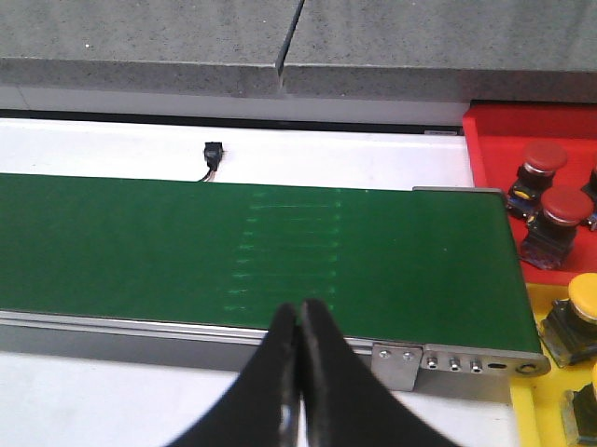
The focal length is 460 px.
Prompt: distance camera pixel (190, 33)
Give it in centimeters.
Response: 57.9 centimeters

Prompt: So how far is pixel (89, 244) from pixel (48, 350), in centimeters?
Response: 9.4 centimeters

Prompt: Is pixel (89, 244) or is pixel (237, 153) the farther one from the camera?
Response: pixel (237, 153)

Prompt: camera to pixel (269, 278) distance pls
Give it in centimeters.
Response: 35.1 centimeters

Prompt: Distance of pixel (363, 112) from the lens, in centimeters?
Response: 56.2 centimeters

